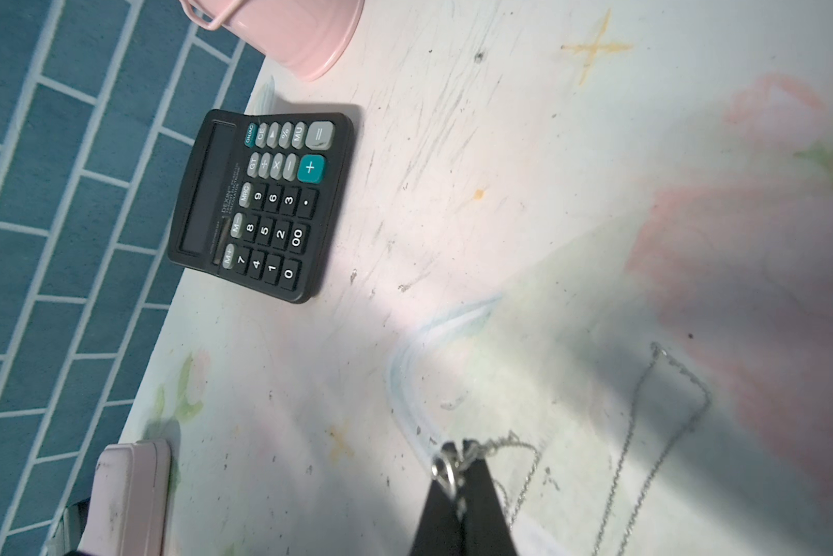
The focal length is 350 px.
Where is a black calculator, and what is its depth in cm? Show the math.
Location: (263, 179)
Endpoints: (237, 283), (279, 114)
Span in pixels = sqrt((279 - 237)^2 + (283 - 114)^2) = 174 px
Physical span: about 11.8 cm
Distance = focal length * physical span / span in pixels = 350 * 11.8 / 174 = 23.7 cm
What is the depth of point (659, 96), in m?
0.133
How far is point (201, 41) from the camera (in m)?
0.355
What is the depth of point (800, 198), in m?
0.105
